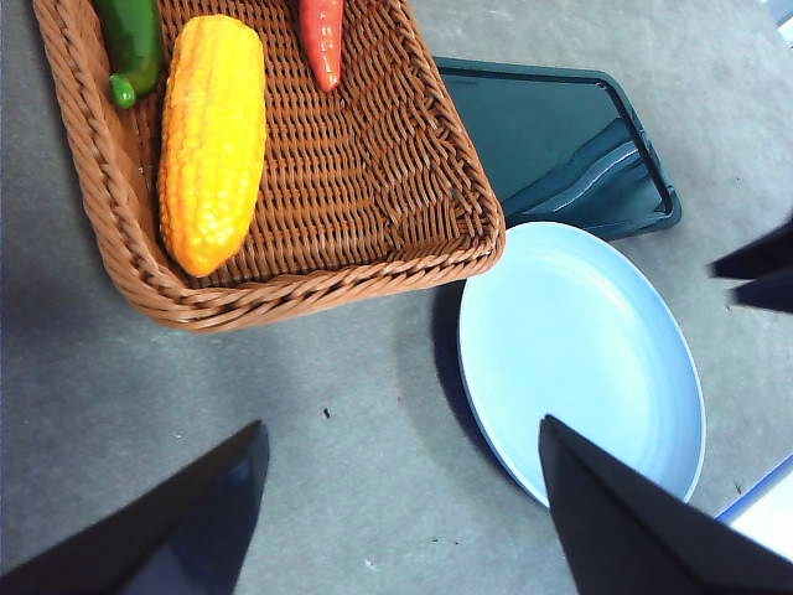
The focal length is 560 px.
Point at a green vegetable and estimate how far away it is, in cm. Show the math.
Location: (130, 42)
Endpoints: (108, 55), (162, 45)
Size in pixels = √((162 − 108)² + (55 − 45)²) = 55 px
Physical size ≈ 2.6 cm
Depth = focal length × physical size / size in pixels = 560 × 2.6 / 55 = 26.5 cm
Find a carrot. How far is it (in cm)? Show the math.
Location: (324, 37)
Endpoints: (304, 45), (341, 45)
Size in pixels = 341 − 304 = 37 px
Physical size ≈ 2.3 cm
Depth = focal length × physical size / size in pixels = 560 × 2.3 / 37 = 34.8 cm
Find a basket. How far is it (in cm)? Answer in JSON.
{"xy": [373, 186], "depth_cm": 35.8}
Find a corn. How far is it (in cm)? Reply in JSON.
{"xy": [213, 139], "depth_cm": 25.8}
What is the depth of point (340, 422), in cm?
29.7
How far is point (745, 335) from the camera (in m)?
0.50
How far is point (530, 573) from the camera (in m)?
0.31
